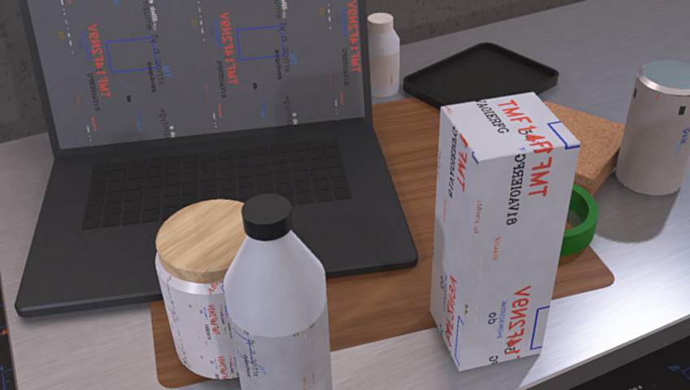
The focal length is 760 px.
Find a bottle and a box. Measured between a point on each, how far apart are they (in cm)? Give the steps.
Bottle: pixel (277, 303), depth ≈ 46.3 cm
Box: pixel (499, 225), depth ≈ 50.8 cm
Offset across the image ≈ 15.2 cm
Depth offset = 50.8 − 46.3 = 4.5 cm
Straight-line distance = √(offset across the image² + depth offset²) = √(15.2² + 4.5²) = 15.9 cm
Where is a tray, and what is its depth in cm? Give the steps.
Pixel: (479, 76)
Edge pixels: (403, 85), (542, 64)
Span in the image = √((542 − 403)² + (85 − 64)²) = 141 px
True span ≈ 18.7 cm
Depth = focal length × true span / span in the image = 760 × 18.7 / 141 = 100.8 cm
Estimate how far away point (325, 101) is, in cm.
84.8
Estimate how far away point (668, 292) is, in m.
0.654
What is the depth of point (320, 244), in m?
0.699
